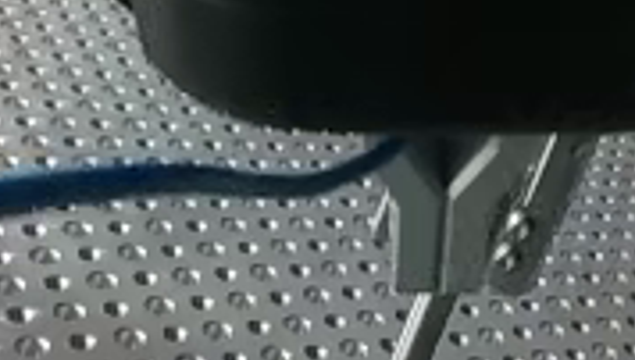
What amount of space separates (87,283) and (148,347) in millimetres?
33

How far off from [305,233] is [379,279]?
0.034m

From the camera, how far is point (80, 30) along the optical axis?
1.642 ft

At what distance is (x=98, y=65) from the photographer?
1.547 feet

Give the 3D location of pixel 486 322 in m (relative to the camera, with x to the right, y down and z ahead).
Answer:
(0.060, 0.051, 0.380)

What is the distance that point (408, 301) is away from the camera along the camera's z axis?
379mm

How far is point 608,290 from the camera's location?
0.426 m

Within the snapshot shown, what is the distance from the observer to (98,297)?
33.3 cm

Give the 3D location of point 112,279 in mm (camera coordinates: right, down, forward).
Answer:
(-65, 32, 345)

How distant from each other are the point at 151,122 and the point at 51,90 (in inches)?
1.68

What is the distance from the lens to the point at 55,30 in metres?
0.492

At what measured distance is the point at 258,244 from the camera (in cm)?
38.5

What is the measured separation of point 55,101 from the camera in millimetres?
435

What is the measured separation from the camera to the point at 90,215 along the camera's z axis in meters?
0.371

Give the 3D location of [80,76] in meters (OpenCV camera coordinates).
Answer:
(-0.099, -0.043, 0.459)
